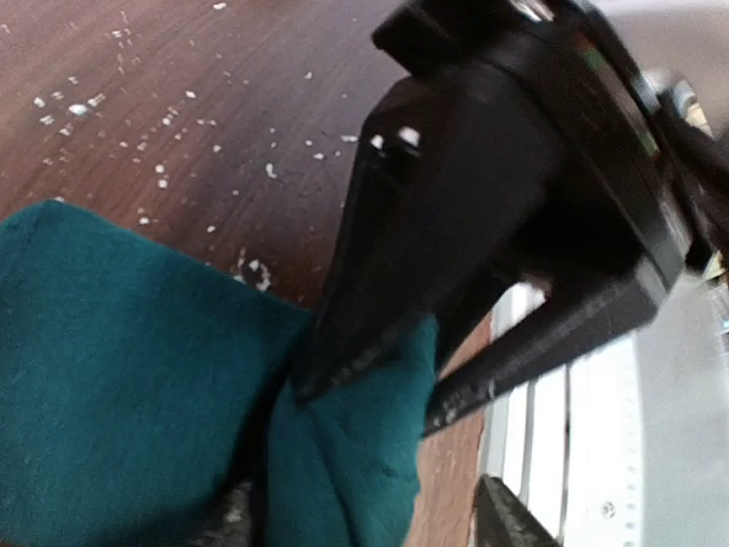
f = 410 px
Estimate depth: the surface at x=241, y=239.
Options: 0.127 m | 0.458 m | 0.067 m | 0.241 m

0.127 m

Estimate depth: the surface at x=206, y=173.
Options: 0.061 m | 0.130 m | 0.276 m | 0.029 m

0.130 m

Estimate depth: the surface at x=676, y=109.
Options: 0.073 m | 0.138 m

0.073 m

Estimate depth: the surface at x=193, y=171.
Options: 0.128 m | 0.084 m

0.128 m

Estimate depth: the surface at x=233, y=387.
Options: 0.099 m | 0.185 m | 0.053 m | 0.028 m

0.099 m

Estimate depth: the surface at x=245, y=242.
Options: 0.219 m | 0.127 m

0.127 m

